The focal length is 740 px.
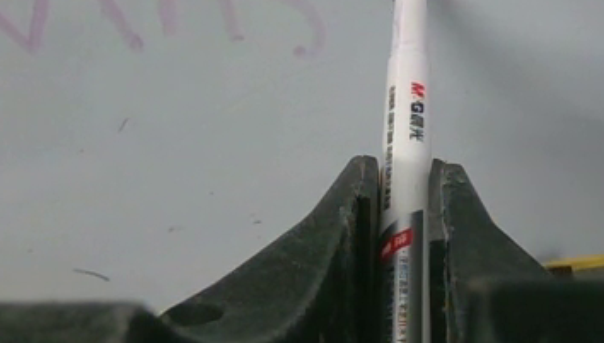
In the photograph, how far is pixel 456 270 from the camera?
91 mm

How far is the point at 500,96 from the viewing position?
0.21m

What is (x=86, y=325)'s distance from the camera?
0.04 metres

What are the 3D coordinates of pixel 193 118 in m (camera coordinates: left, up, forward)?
(0.030, 0.016, 0.223)

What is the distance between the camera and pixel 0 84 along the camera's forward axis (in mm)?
216

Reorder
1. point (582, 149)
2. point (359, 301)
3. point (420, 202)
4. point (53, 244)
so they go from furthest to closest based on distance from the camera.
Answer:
point (53, 244)
point (582, 149)
point (420, 202)
point (359, 301)

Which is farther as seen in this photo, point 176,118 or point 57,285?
point 57,285

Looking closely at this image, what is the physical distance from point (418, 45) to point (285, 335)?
10.8 centimetres

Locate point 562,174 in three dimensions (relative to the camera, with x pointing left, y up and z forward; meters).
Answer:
(-0.087, -0.002, 0.239)

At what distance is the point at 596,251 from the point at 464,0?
0.425ft

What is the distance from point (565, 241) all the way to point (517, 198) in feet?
0.11

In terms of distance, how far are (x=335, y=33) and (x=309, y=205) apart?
0.07 m

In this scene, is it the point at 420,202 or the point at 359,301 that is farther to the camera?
the point at 420,202

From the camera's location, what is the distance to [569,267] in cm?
27.7

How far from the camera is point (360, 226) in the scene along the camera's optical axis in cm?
11.8

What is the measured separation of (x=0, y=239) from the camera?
26.4cm

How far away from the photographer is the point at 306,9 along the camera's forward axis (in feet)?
0.63

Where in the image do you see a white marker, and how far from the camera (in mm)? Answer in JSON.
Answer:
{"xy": [406, 82], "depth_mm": 157}
